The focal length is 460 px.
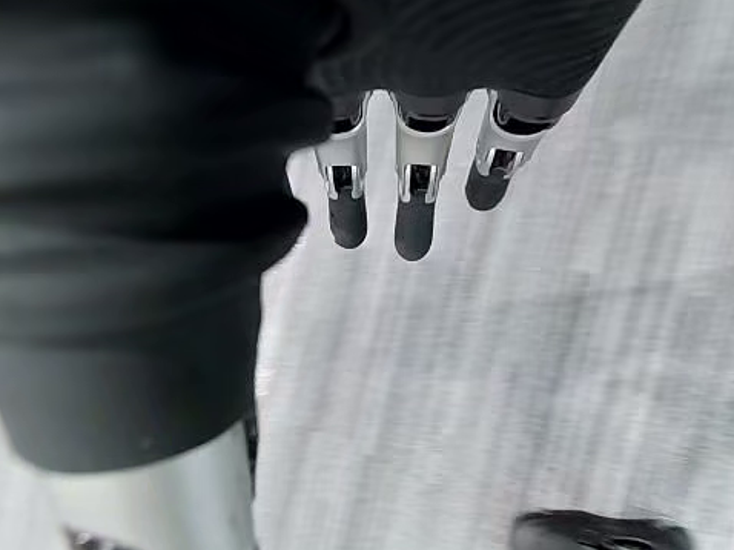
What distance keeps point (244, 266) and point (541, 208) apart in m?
0.564

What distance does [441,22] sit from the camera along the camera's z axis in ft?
0.210

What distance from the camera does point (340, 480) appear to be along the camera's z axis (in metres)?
0.671

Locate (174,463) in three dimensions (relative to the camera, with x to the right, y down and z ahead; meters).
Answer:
(-0.026, 0.025, 0.063)

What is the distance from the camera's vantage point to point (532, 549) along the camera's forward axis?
545 mm

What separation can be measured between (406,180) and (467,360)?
478 millimetres

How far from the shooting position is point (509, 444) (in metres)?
0.569

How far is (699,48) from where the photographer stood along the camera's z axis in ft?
1.647

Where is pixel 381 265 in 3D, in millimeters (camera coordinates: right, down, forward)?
(21, -14, 663)

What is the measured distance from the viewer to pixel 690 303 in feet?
1.626

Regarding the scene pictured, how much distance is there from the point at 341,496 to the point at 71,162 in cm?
70.1

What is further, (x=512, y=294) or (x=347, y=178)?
(x=512, y=294)

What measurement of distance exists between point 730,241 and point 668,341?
12.4 cm

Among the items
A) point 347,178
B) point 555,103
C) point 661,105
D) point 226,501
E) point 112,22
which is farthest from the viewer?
point 661,105

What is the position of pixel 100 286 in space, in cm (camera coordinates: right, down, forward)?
(-2.9, 0.1, 5.2)

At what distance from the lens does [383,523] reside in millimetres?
635

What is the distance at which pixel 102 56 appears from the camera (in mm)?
45

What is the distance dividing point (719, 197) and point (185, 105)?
1.963 feet

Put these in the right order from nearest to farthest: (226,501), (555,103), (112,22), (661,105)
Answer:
(112,22), (226,501), (555,103), (661,105)

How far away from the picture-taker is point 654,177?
51.5 cm

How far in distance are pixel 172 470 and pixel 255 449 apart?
0.094 feet

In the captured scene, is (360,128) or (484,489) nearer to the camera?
(360,128)

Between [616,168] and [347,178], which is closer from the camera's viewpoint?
[347,178]
